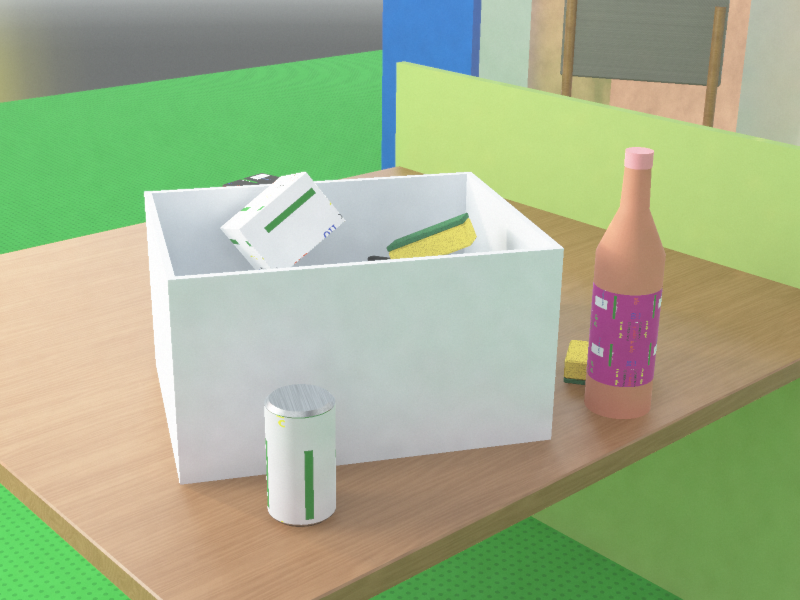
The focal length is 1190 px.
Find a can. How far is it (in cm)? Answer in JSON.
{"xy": [300, 454], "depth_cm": 109.8}
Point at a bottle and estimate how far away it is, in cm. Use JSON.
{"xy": [626, 300], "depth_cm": 129.6}
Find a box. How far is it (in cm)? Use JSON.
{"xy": [283, 223], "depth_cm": 126.2}
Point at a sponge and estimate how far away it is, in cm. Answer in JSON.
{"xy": [435, 239], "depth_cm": 131.9}
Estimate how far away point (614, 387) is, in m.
1.33
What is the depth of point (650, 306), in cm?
130.3
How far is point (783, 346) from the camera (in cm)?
154.5
